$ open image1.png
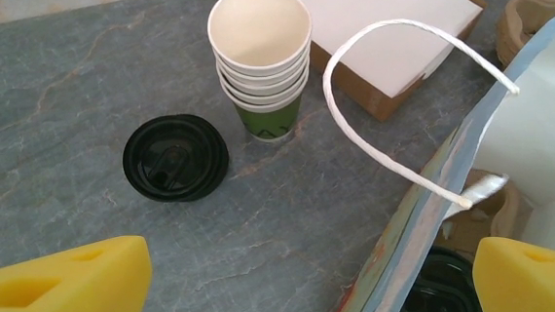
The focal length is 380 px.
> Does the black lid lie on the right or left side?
Left
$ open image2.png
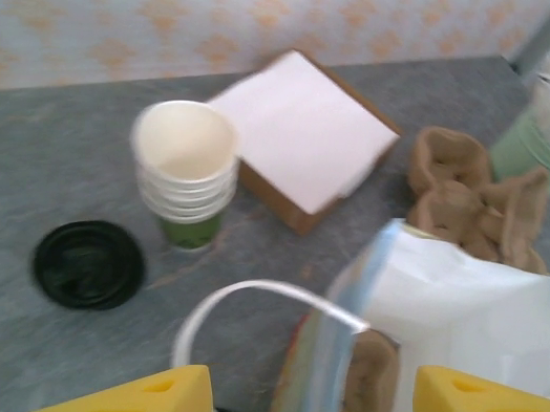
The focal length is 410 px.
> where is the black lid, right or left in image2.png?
Left
